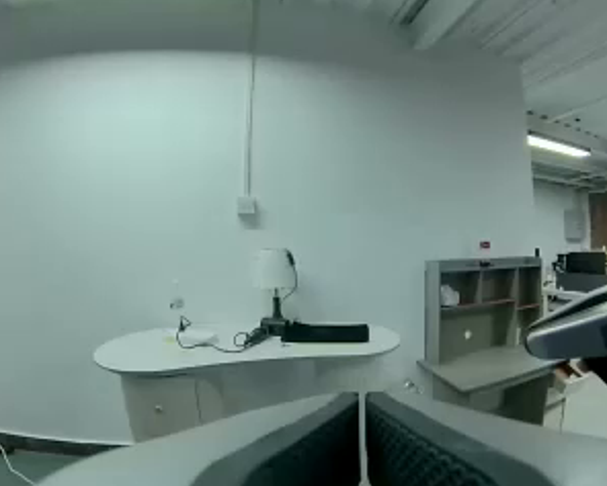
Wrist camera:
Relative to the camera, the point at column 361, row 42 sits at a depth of 1.64 m.
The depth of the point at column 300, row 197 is 1.58 m.
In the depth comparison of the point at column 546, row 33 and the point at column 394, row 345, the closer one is the point at column 394, row 345.
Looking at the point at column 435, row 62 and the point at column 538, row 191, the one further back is the point at column 538, row 191.
